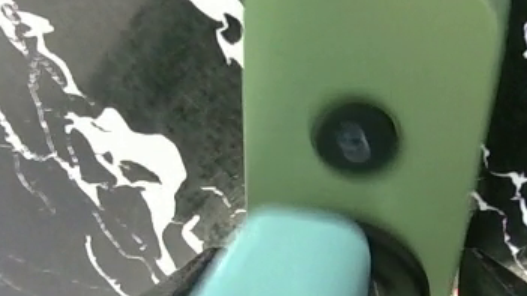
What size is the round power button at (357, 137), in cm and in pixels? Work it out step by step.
Physical span ≈ 1.6 cm
Opposite edges: (314, 137), (397, 137)
Apparent span = 397 − 314 = 83 px
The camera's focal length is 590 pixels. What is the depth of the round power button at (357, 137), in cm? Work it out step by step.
Depth = focal length × physical span ÷ apparent span = 590 × 1.6 ÷ 83 = 11.4 cm
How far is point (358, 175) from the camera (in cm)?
11.3
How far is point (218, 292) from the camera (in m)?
0.097
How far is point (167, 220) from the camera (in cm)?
17.9
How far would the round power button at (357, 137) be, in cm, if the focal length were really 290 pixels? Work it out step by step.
Depth = focal length × physical span ÷ apparent span = 290 × 1.6 ÷ 83 = 5.6 cm
